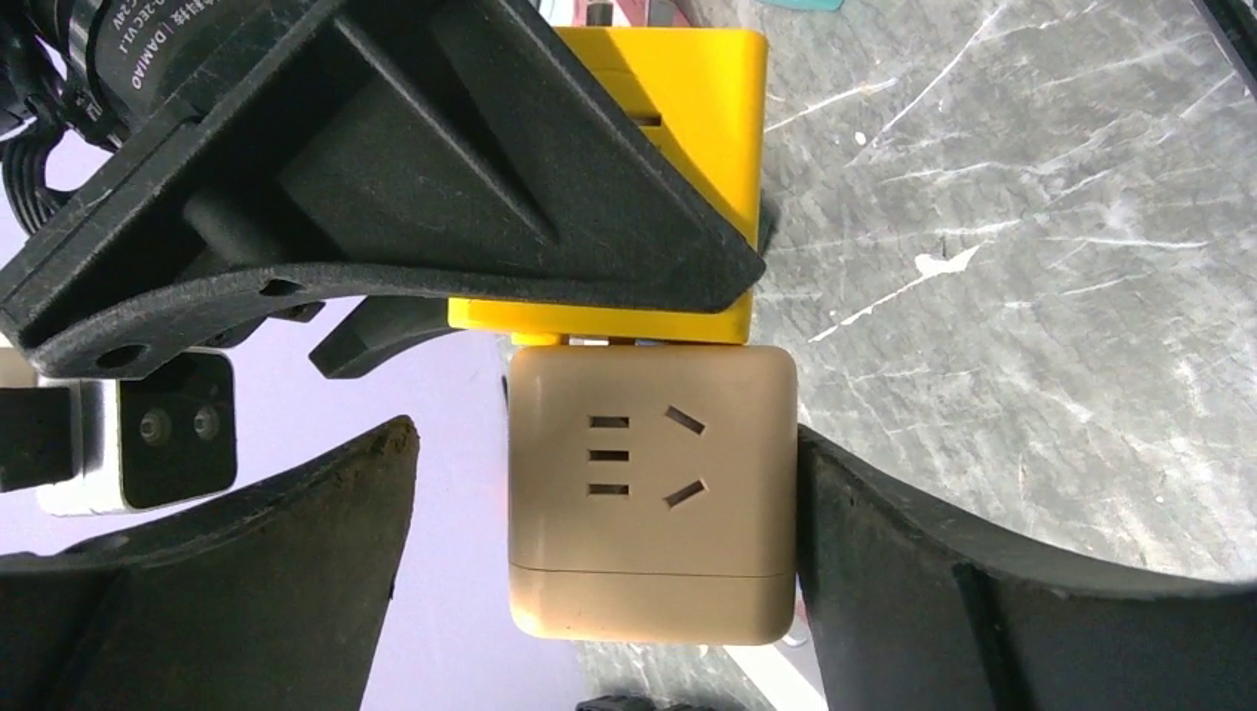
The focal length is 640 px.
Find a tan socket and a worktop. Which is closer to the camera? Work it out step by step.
Tan socket: at (652, 489), depth ≈ 12.1 cm
Worktop: at (1038, 222), depth ≈ 27.4 cm
Compare the depths: 12.1 < 27.4
Closer to the camera: tan socket
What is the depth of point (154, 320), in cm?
10.5
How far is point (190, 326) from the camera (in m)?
0.114
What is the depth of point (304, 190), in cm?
11.5
